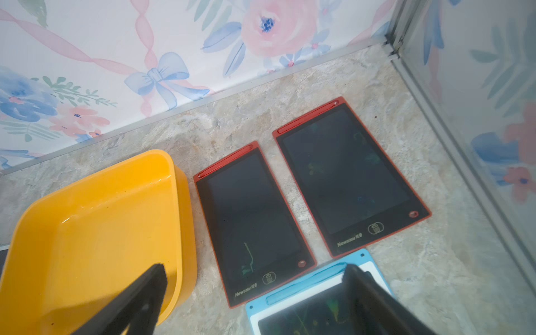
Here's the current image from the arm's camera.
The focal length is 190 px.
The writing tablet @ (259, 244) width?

0.139m

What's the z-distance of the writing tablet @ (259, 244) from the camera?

0.295m

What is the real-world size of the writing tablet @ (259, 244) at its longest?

0.225m

